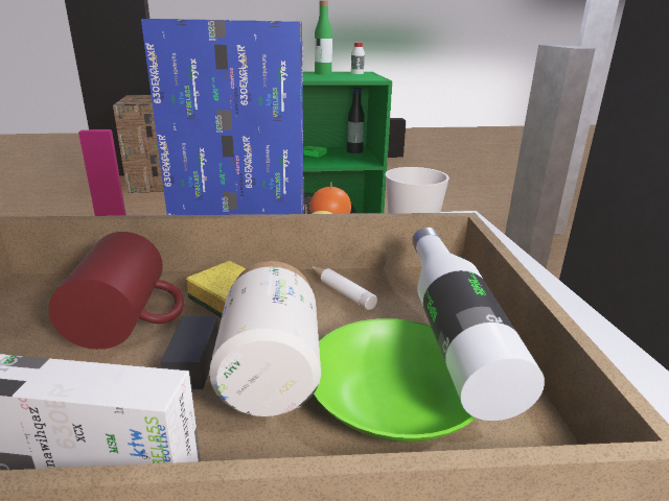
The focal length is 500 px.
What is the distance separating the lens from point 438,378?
451 millimetres

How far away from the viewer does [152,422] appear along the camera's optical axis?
293mm

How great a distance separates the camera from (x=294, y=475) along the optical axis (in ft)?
0.90

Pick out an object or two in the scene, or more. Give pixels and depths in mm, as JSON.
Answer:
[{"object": "box", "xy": [228, 114], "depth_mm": 663}, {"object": "marker", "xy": [347, 288], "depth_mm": 579}, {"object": "bowl", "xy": [389, 381], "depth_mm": 450}, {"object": "mug", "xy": [111, 292], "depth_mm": 466}]

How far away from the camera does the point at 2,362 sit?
0.33 metres

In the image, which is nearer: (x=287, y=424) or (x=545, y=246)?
(x=287, y=424)

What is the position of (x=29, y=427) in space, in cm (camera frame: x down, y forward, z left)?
(10.9, 30.7, 18.7)

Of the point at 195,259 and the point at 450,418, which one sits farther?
the point at 195,259

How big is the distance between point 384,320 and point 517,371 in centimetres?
16.2

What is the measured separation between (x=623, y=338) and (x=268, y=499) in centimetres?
42.7

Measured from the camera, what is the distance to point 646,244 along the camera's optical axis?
0.76m

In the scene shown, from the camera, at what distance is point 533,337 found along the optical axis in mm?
466

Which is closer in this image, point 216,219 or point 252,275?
point 252,275

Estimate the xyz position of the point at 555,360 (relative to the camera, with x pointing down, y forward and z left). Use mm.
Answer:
(94, 427, -189)

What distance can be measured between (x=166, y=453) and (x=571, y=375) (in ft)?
1.01

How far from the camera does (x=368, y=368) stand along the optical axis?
1.526 ft

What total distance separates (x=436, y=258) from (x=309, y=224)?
0.20 meters

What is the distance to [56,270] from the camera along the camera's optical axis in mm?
630
